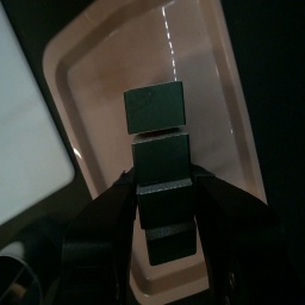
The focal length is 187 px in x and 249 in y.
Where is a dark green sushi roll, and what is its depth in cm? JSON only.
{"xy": [157, 110], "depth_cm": 10.1}
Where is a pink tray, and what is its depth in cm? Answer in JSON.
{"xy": [209, 96], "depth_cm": 17.7}
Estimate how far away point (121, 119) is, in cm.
18.0
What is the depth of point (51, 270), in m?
0.197
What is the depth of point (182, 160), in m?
0.105
